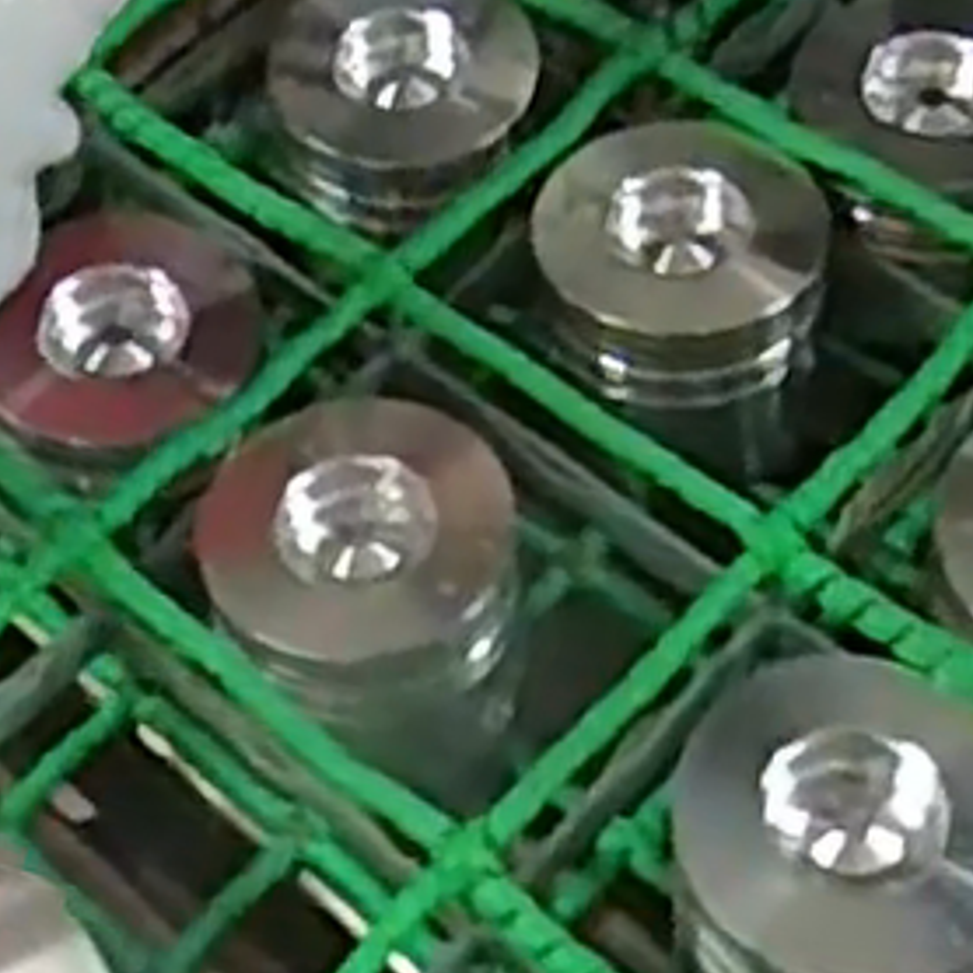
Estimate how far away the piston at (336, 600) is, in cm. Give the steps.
Edge pixels: (428, 405), (428, 798)
Real size ≈ 12.1 cm
Size in pixels = 798 - 405 = 393 px
Focal length ≈ 2150 px
Depth = focal length × real size / size in pixels = 2150 × 12.1 / 393 = 66.2 cm
